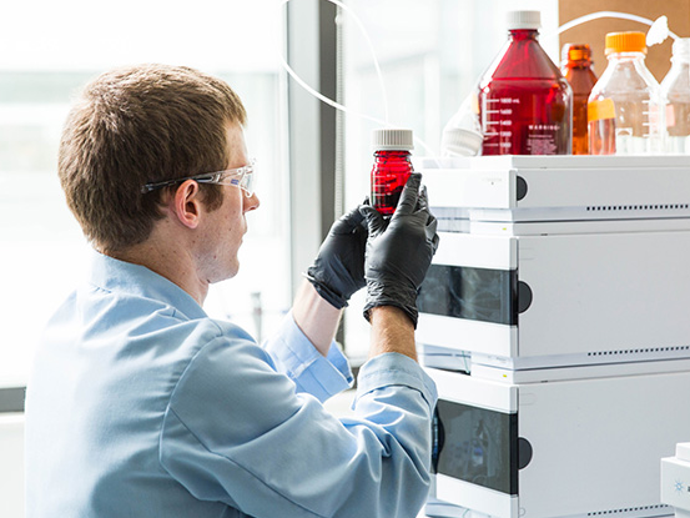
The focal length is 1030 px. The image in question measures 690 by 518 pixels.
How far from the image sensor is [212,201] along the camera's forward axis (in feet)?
3.64

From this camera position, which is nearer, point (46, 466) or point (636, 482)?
point (46, 466)

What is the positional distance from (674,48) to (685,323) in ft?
1.37

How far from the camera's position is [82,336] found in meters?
1.06

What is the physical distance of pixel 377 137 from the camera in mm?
1239

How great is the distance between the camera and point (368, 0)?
2.26m

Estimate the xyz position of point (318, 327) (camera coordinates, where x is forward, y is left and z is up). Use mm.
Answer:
(1362, 35, -91)

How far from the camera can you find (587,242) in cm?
129

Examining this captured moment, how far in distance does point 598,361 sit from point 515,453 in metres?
0.17

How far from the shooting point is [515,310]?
1251 mm

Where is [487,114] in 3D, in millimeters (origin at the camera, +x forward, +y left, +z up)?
(1376, -190, 193)

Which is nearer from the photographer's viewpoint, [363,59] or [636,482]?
[636,482]

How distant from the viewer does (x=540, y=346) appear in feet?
4.16

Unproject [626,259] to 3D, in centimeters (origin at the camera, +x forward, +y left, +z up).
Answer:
(131, -36, 0)

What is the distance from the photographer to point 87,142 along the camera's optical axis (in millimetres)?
1073

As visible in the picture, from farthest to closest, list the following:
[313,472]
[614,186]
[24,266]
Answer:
[24,266]
[614,186]
[313,472]

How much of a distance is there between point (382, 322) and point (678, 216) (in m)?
0.47

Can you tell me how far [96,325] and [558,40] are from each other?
40.7 inches

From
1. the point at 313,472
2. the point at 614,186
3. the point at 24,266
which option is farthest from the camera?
the point at 24,266

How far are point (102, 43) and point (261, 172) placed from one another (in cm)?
43

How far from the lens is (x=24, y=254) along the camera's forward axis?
2.09 metres

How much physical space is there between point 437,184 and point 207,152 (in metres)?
0.39

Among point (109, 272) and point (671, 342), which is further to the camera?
point (671, 342)
